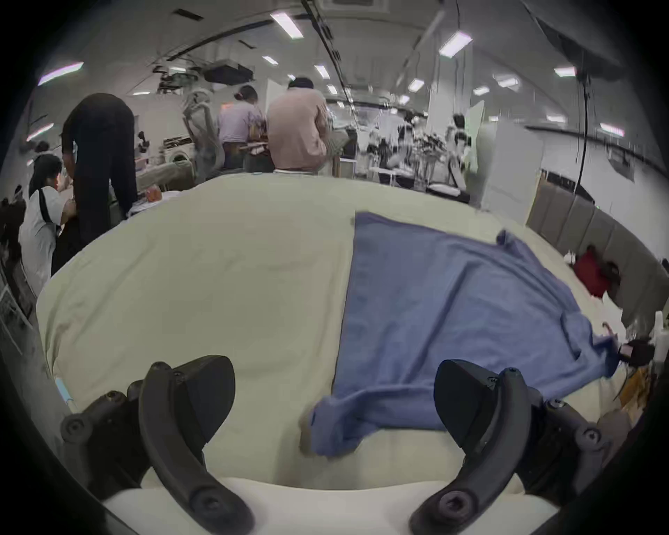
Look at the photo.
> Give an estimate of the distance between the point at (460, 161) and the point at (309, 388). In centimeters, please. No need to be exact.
It's about 335 cm.
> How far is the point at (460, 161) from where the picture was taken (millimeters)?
I'd say 2313 mm.
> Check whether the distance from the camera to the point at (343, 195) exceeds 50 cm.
yes
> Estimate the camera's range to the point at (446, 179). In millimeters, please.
That's 2852 mm.
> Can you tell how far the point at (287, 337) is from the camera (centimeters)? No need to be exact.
The point at (287, 337) sits about 19 cm away.
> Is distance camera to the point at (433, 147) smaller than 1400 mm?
no
